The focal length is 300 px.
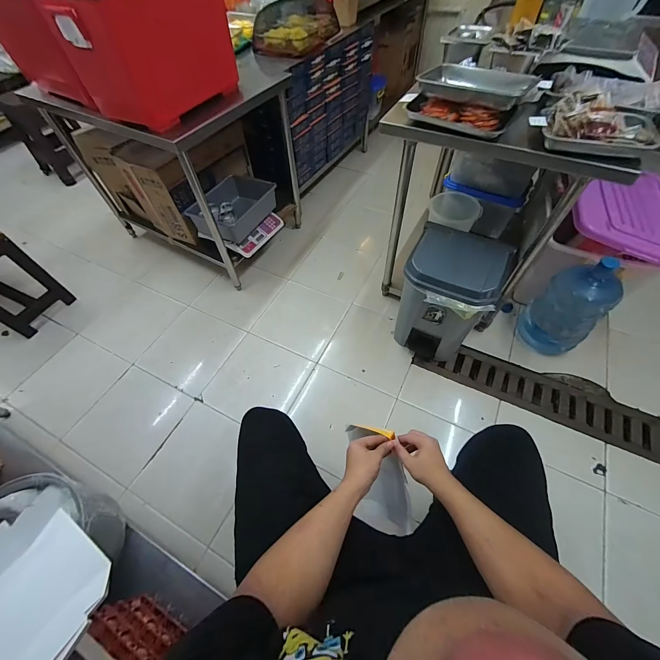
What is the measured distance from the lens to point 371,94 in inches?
81.14

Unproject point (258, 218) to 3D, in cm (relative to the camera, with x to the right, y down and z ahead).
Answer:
(-36.0, -56.1, 150.9)

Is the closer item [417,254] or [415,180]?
[417,254]

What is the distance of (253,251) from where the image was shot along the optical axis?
4.978ft

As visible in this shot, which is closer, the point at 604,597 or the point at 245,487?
the point at 245,487

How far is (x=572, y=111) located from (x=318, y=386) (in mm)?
1208

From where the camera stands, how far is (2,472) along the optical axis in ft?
3.347

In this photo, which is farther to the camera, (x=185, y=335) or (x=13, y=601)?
(x=185, y=335)

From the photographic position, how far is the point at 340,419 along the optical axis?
1.260 meters

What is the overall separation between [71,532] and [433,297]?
100.3 cm

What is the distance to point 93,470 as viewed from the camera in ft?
3.781

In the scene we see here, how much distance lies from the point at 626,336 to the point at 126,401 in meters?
2.296

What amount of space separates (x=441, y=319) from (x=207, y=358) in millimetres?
1066

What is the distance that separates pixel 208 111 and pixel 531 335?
5.340 ft

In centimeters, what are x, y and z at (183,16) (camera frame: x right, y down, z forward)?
(-46.4, -99.4, 95.5)

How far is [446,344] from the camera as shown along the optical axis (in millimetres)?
1292

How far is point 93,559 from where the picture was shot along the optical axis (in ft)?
1.240

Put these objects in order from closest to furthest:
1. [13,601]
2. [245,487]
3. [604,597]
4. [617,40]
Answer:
1. [13,601]
2. [245,487]
3. [604,597]
4. [617,40]

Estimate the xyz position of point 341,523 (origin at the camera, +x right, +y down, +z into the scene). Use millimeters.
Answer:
(21, 346, 539)

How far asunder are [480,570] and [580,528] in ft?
2.880

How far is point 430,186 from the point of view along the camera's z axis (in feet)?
6.592

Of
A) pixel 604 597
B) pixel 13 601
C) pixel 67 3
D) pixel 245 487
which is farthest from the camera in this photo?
pixel 604 597

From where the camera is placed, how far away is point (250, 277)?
171.0 centimetres
